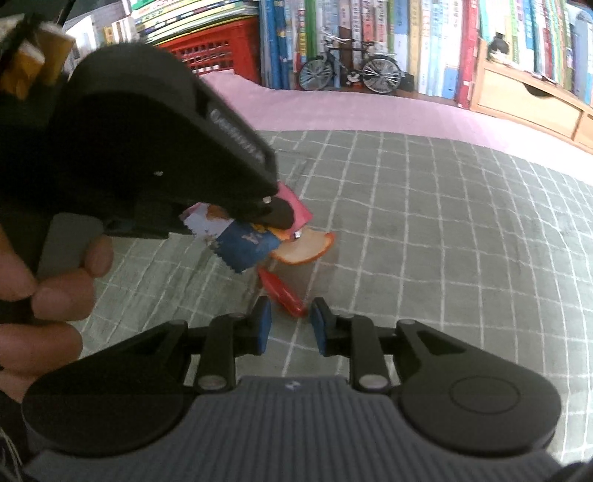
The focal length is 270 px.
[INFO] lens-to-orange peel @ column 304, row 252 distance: 17.5 centimeters.
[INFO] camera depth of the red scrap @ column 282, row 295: 17.4 centimeters.
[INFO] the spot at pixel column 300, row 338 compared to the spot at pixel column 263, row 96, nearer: The spot at pixel column 300, row 338.
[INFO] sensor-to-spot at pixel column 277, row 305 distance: 17.4 centimeters.
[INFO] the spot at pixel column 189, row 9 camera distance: 32.2 centimeters.
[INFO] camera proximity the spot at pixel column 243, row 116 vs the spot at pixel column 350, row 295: The spot at pixel column 350, row 295.
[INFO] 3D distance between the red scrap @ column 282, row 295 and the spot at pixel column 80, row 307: 12.4 centimeters.
